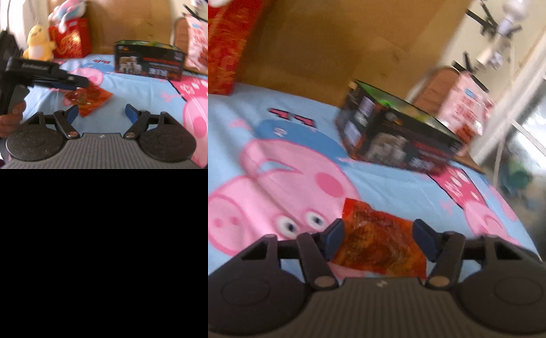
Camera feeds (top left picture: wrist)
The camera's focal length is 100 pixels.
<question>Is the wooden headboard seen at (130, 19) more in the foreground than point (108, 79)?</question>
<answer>nope</answer>
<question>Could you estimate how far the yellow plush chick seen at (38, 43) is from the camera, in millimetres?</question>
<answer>370mm</answer>
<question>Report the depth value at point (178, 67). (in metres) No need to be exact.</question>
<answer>0.18m</answer>
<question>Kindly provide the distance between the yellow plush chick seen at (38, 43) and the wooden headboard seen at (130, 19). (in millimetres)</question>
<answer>455mm</answer>
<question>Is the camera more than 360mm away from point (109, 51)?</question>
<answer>yep</answer>
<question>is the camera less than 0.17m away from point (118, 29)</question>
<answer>nope</answer>
